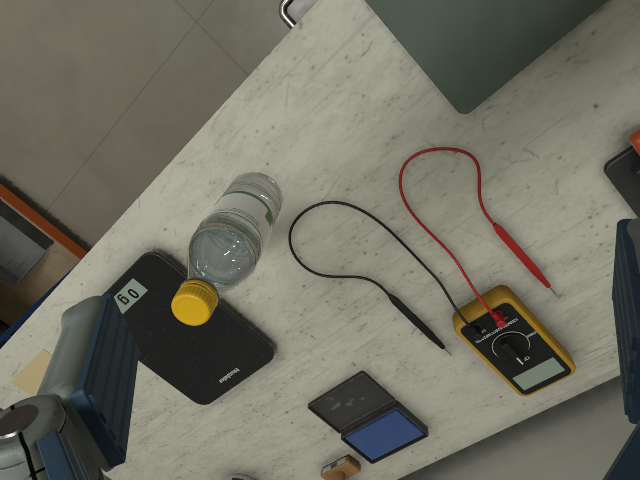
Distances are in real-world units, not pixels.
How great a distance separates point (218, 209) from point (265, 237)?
0.052 m

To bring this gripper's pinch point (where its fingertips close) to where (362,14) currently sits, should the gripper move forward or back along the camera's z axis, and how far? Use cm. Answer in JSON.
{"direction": "forward", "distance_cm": 32.0}

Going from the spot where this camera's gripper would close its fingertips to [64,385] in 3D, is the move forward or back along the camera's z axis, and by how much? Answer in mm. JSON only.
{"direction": "back", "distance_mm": 29}

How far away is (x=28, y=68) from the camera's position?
1291mm

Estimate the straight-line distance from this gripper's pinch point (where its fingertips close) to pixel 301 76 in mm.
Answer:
397

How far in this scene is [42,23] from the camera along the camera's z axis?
1230 millimetres

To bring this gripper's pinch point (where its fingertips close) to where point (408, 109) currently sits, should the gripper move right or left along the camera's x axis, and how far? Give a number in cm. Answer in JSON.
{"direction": "right", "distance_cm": 8.2}

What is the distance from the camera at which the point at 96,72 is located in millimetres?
1275

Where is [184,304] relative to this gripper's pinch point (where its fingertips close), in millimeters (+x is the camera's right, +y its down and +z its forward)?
(-110, 34, 233)

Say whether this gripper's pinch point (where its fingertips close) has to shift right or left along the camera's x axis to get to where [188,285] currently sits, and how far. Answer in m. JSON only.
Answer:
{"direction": "left", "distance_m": 0.108}

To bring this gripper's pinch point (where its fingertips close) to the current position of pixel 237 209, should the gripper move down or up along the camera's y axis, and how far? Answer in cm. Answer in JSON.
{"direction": "up", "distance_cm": 4.3}

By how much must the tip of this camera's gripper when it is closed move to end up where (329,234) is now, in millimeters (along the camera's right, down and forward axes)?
(3, -21, 436)

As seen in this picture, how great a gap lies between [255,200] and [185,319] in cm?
15.1

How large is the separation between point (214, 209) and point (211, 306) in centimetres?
12.0

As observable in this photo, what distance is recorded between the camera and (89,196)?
146.4cm

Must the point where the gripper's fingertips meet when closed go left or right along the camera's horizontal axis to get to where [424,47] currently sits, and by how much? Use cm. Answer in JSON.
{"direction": "right", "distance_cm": 9.0}

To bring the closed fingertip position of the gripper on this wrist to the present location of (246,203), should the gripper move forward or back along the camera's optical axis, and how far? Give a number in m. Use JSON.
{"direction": "forward", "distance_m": 0.334}

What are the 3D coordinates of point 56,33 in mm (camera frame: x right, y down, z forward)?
(-684, -536, 1238)

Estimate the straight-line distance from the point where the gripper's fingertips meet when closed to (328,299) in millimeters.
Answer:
486

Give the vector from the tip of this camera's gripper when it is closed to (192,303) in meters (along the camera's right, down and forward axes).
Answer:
(-0.104, 0.033, 0.232)
